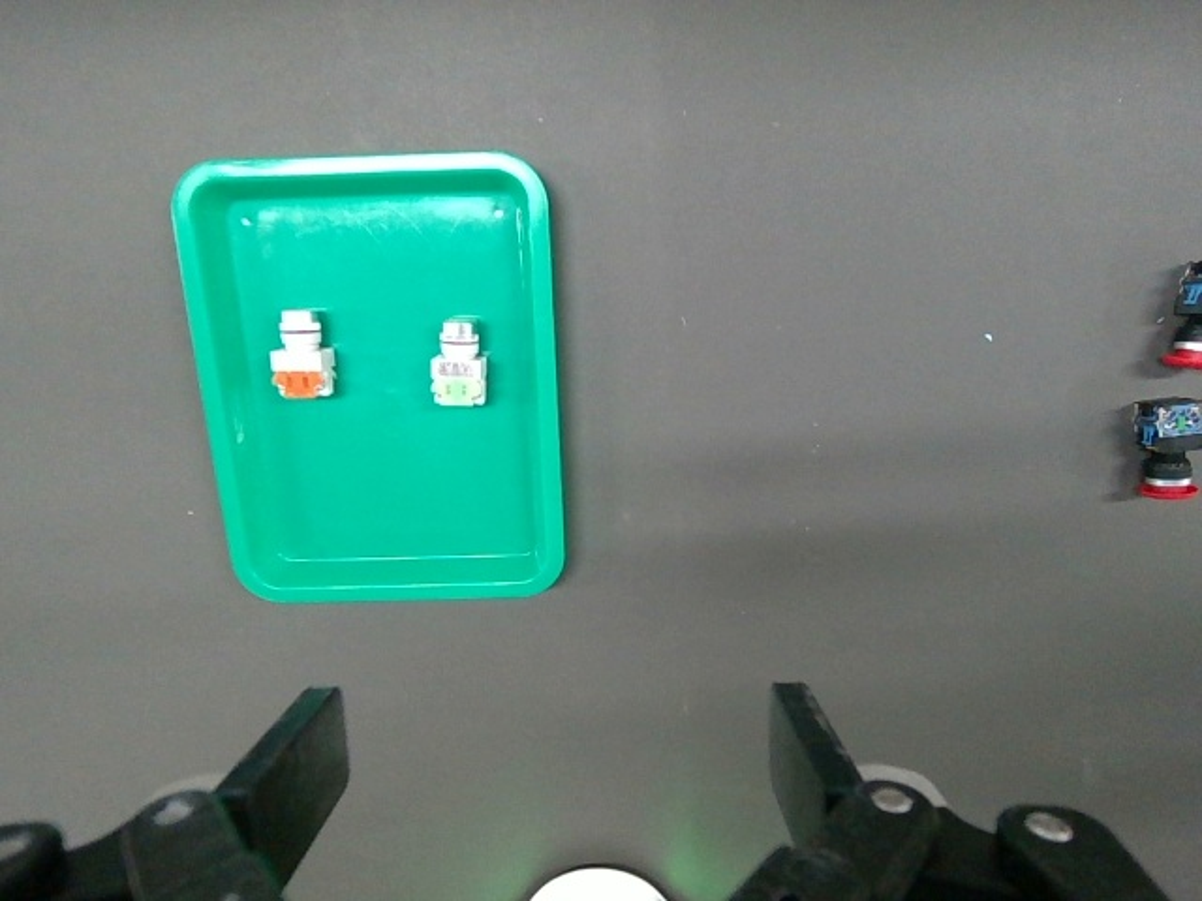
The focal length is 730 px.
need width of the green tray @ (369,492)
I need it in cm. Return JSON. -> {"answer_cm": 26.3}
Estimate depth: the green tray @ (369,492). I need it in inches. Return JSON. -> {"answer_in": 23.0}
